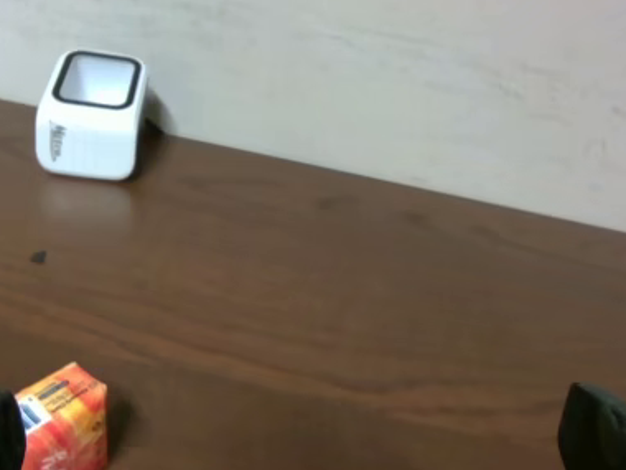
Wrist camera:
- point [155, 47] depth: 55.3 centimeters
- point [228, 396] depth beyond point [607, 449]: 21.6 centimeters
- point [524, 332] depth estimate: 41.0 centimeters
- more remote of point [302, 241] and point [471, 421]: Point [302, 241]
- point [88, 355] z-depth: 30.5 centimeters
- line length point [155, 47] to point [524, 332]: 44.5 centimeters
